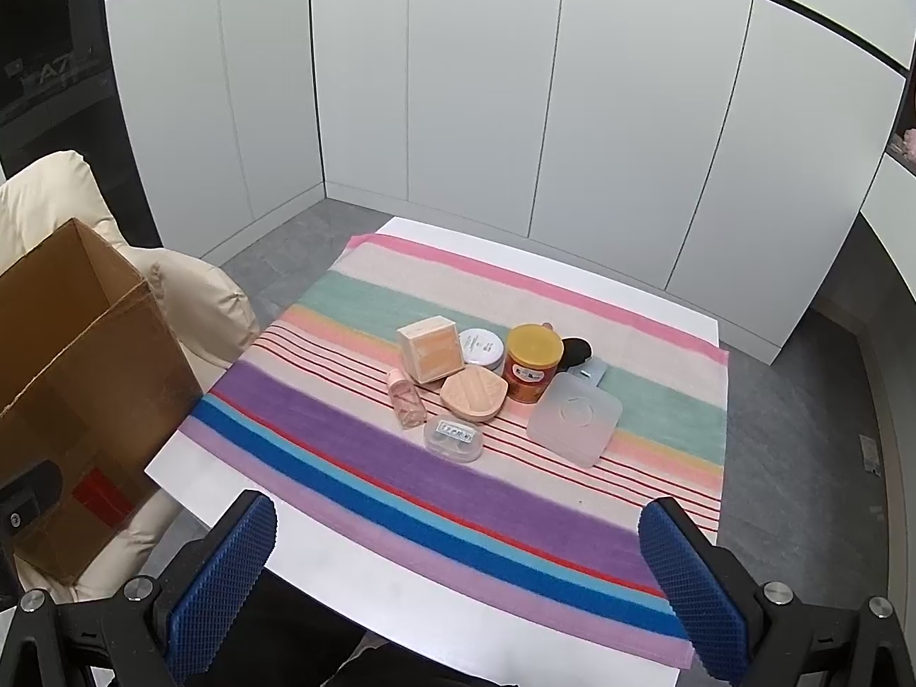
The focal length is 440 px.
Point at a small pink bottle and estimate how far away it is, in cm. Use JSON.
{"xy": [403, 393], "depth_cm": 44.4}
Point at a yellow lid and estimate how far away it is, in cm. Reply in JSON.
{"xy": [533, 345], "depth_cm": 42.7}
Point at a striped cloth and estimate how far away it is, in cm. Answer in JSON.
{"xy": [525, 531], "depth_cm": 36.1}
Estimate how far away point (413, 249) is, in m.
0.635
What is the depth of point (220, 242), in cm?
133.1
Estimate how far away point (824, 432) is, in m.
0.988
